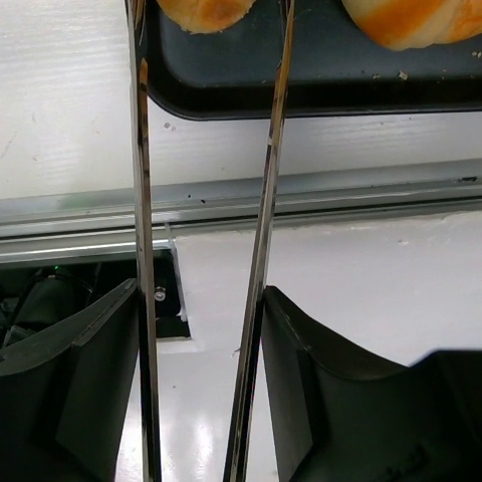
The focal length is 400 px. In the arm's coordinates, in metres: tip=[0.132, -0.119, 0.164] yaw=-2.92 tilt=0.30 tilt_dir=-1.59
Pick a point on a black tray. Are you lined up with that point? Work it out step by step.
Black tray: at (217, 75)
Going straight down, the gripper lands at: (192, 146)
Gap right in the picture ~ 0.017 m
Gap up in the picture ~ 0.047 m
Picture right, in the arm's axes = (cos(yaw), sin(yaw)) = (cos(-2.92), sin(-2.92)) = (-0.976, -0.220)
Picture up, in the arm's axes = (-sin(yaw), cos(yaw)) = (0.220, -0.976)
Move = gap right * picture right + gap up * picture up = 0.017 * (-0.976, -0.220) + 0.047 * (0.220, -0.976) = (-0.006, -0.050) m
New position = tip + move = (0.132, -0.119) + (-0.006, -0.050) = (0.126, -0.169) m
Length of the move = sqrt((-0.006)**2 + (-0.050)**2) = 0.050 m
Lined up (within 0.02 m)? 0.050 >= 0.02, so no
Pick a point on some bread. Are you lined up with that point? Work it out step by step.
Bread: at (398, 24)
Going straight down, the gripper lands at: (192, 146)
Gap right in the picture ~ 0.107 m
Gap up in the picture ~ 0.080 m
Picture right, in the arm's axes = (cos(yaw), sin(yaw)) = (cos(-2.92), sin(-2.92)) = (-0.976, -0.220)
Picture up, in the arm's axes = (-sin(yaw), cos(yaw)) = (0.220, -0.976)
Move = gap right * picture right + gap up * picture up = 0.107 * (-0.976, -0.220) + 0.080 * (0.220, -0.976) = (-0.087, -0.102) m
New position = tip + move = (0.132, -0.119) + (-0.087, -0.102) = (0.045, -0.221) m
Length of the move = sqrt((-0.087)**2 + (-0.102)**2) = 0.134 m
Lined up (within 0.02 m)? 0.134 >= 0.02, so no
